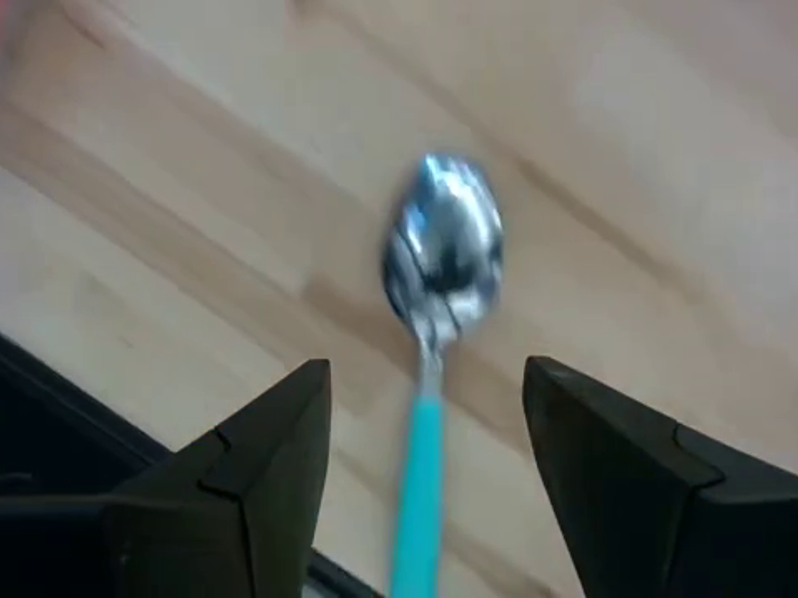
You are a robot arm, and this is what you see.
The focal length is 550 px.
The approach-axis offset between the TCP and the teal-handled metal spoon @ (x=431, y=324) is 3.0 inches.
